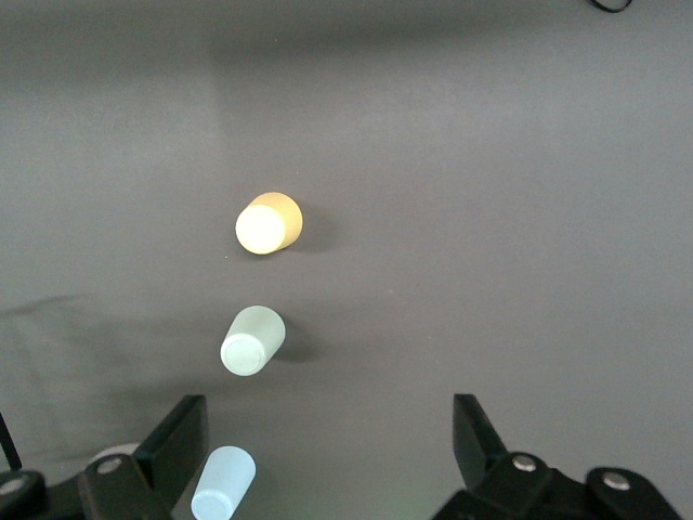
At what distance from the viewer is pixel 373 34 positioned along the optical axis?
1.687ft

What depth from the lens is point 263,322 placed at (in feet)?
1.807

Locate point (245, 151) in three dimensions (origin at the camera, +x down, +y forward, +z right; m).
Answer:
(-0.144, 0.547, -0.136)

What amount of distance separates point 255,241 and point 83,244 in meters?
0.278

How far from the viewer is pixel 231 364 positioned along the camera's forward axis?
512mm

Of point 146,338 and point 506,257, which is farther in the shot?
point 146,338

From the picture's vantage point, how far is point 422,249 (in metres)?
0.567

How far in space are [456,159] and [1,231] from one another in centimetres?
62.9

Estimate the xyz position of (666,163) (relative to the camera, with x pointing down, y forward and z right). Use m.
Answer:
(-0.127, 0.535, 0.409)

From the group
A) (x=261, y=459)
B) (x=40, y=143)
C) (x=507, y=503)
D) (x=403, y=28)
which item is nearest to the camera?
(x=507, y=503)

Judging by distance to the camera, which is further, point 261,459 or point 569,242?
point 261,459

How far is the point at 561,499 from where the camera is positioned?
9.8 centimetres

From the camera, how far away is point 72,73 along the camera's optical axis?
1.748 feet

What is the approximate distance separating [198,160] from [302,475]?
48.7 centimetres

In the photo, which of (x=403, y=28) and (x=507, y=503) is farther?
(x=403, y=28)

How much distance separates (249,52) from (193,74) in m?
0.077

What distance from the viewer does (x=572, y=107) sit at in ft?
1.722

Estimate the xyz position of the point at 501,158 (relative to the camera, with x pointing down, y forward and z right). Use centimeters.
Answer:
(-13.3, 54.0, 19.7)

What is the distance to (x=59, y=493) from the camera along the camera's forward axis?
0.337 ft

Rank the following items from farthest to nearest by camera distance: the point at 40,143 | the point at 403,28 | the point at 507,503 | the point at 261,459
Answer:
the point at 261,459, the point at 40,143, the point at 403,28, the point at 507,503

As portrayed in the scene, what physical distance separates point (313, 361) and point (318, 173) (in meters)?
0.264

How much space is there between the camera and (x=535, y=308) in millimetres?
579

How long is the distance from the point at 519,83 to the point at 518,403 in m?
0.440
